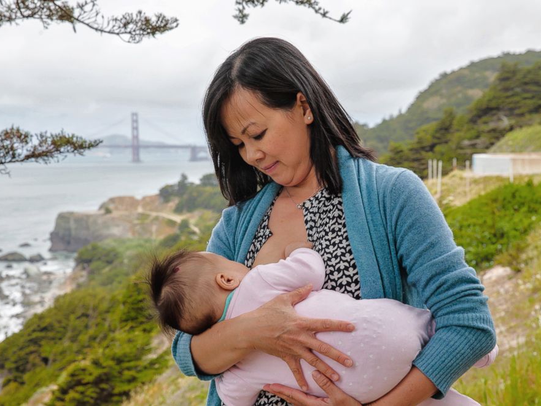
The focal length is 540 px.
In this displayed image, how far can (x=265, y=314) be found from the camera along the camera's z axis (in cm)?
117

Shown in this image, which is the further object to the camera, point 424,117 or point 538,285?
point 424,117

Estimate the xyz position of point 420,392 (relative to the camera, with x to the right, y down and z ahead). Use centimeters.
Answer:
(31, 40, 113)

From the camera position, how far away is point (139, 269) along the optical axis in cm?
163

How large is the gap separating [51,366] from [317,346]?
10.9 m

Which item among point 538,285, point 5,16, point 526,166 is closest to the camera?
point 5,16

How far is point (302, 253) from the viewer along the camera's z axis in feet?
4.10

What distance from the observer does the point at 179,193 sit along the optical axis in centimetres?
4621

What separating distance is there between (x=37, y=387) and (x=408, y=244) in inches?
379

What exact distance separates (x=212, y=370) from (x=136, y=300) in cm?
660

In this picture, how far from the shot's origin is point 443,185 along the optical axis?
42.9 feet

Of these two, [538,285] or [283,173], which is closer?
[283,173]

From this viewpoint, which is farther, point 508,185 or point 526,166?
point 526,166

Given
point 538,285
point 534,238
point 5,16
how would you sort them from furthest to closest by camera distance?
point 534,238, point 538,285, point 5,16

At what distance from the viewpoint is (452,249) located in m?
1.15

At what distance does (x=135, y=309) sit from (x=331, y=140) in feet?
22.5

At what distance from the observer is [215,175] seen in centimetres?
166

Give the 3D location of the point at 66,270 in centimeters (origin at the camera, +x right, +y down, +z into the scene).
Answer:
(-1448, 478, 3835)

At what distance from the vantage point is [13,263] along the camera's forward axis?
41872 mm

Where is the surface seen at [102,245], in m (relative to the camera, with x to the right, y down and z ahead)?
(-12.22, 3.09, 39.48)

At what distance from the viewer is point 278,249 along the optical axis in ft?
4.54

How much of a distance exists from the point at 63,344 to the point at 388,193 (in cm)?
1319

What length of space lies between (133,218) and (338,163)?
4730cm
